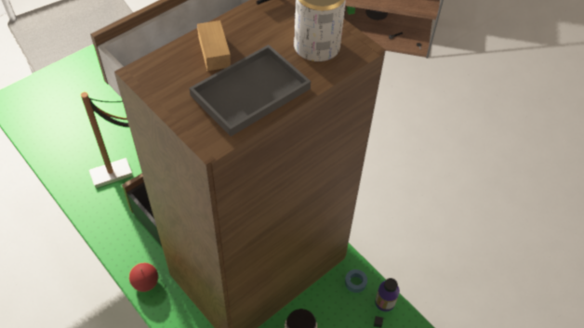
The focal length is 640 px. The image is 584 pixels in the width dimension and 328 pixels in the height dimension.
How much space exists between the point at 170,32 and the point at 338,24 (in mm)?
357

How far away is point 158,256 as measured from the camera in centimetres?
158.0

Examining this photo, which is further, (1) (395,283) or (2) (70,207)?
(2) (70,207)

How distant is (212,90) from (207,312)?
642 millimetres

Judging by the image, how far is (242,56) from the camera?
1034 millimetres

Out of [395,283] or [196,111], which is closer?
[196,111]

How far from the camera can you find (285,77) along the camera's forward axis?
3.291ft

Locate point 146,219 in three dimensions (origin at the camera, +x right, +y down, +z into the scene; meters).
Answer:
(-0.352, 0.135, 1.550)

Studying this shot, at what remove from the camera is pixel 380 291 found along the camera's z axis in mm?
1461

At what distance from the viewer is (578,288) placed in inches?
92.62

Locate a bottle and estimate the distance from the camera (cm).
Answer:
[387, 295], 145.1 cm

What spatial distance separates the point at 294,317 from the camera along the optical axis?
1365 mm

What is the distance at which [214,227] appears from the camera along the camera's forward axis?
1.033m

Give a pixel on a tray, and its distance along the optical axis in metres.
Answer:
(249, 89), 0.986 metres

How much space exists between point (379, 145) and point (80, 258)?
1.286 meters

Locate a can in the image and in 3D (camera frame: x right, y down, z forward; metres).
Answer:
(319, 19), at (0.040, -0.214, 0.956)

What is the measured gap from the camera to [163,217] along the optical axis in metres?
1.281

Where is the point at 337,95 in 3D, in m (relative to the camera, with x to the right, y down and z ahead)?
(0.072, -0.109, 1.027)

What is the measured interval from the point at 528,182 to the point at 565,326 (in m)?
0.622
